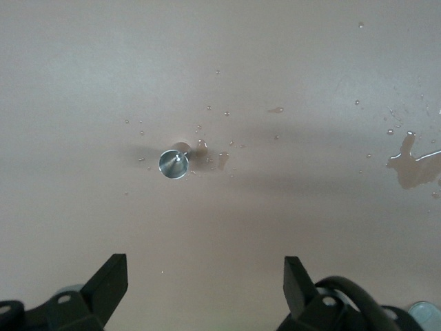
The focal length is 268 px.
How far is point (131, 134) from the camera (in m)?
0.53
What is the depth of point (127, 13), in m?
0.48
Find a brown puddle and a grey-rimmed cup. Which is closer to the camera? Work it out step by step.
Brown puddle: pixel (413, 165), depth ≈ 56.9 cm
Grey-rimmed cup: pixel (174, 163), depth ≈ 43.8 cm
Comparison: 43.8 < 56.9
Closer: grey-rimmed cup
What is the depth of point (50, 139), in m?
0.53
